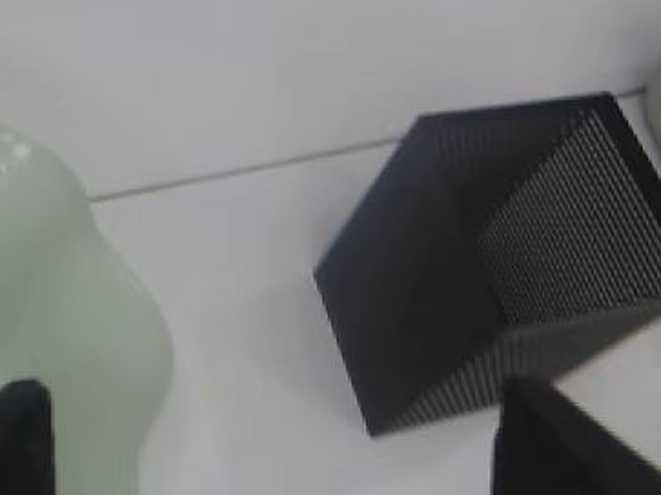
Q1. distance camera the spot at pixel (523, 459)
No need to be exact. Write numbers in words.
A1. eleven centimetres

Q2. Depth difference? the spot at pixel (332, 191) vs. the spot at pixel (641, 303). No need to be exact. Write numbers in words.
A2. eleven centimetres

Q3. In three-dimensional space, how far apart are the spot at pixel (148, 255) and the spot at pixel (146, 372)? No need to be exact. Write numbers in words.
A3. six centimetres

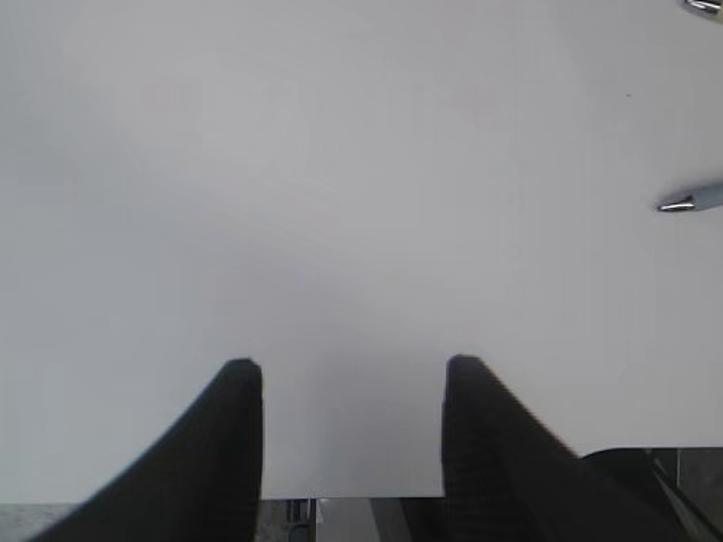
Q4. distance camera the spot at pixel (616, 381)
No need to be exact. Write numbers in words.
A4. thirty-eight centimetres

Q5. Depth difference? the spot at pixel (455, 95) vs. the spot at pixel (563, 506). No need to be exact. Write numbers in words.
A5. twenty-eight centimetres

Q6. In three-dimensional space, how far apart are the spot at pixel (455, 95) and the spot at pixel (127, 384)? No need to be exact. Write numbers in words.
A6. twenty-two centimetres

